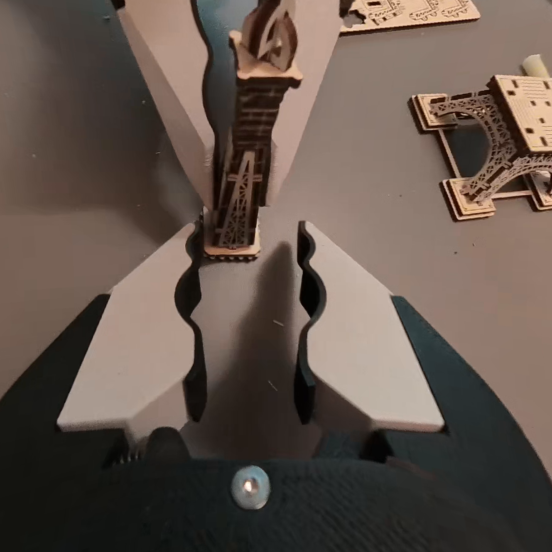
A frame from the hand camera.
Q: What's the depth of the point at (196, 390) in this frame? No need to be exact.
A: Close to 7 centimetres.
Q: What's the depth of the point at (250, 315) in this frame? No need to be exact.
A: Close to 15 centimetres.
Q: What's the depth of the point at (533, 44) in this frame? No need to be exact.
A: Close to 26 centimetres.
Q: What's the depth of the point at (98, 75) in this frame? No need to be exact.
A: Close to 16 centimetres.
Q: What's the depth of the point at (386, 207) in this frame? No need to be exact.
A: Close to 19 centimetres.
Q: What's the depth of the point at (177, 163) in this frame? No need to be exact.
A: Close to 16 centimetres.
